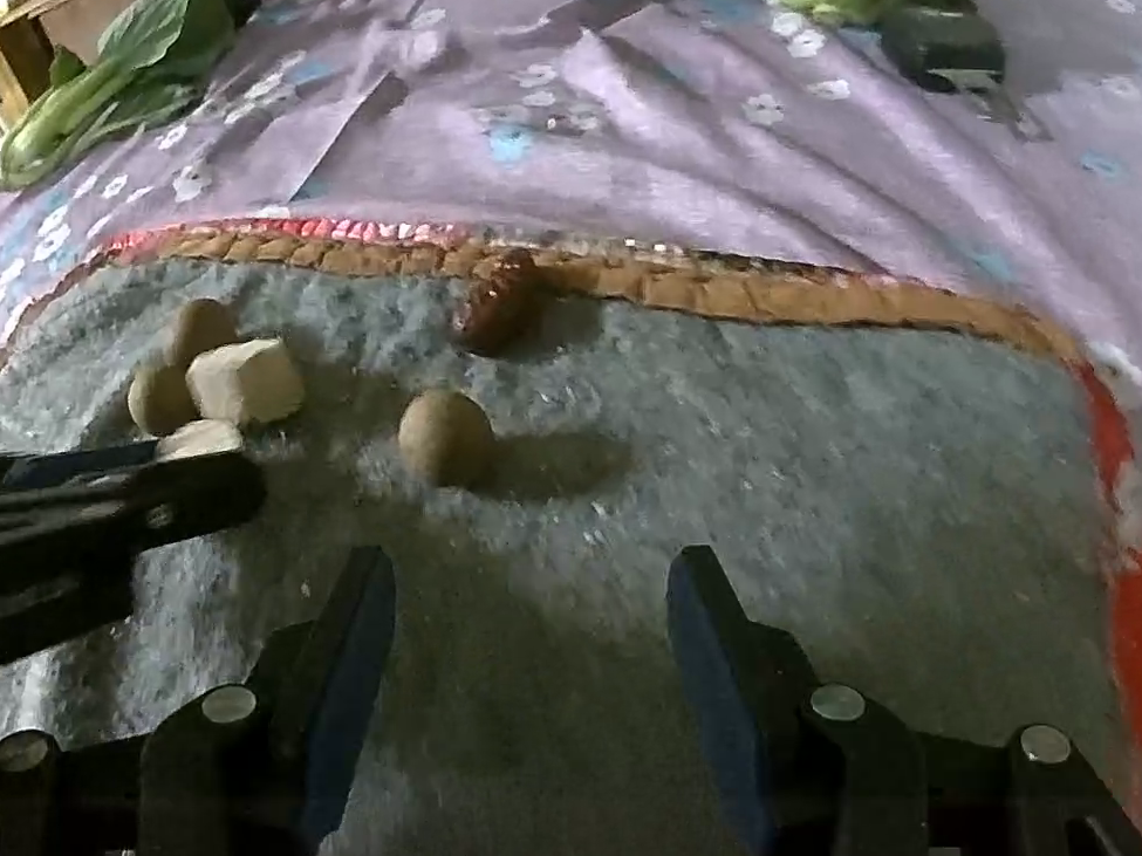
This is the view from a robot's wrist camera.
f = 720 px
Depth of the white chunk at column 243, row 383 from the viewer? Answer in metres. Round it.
about 0.18 metres
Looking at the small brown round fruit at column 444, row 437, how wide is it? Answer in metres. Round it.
about 0.02 metres
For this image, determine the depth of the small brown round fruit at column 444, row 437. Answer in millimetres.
about 164 millimetres
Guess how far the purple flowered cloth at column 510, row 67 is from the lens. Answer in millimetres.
about 326 millimetres
